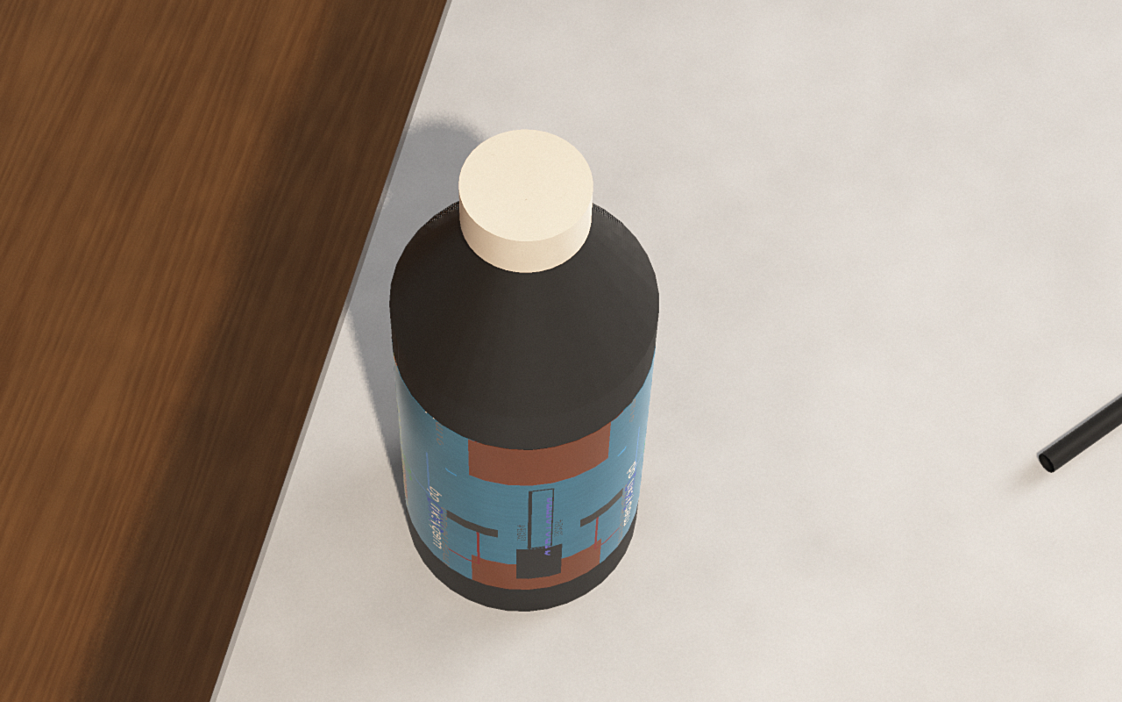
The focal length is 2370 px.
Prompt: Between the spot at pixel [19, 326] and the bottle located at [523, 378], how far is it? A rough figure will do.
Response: Approximately 901 mm

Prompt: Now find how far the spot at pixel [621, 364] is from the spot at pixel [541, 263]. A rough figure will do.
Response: Approximately 41 mm

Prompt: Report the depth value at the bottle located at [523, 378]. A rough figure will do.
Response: Approximately 550 mm

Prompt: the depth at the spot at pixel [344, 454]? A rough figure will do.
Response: Approximately 676 mm

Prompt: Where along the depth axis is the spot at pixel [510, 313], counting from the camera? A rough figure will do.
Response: Approximately 542 mm

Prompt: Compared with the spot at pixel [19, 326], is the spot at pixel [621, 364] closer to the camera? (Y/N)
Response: Y

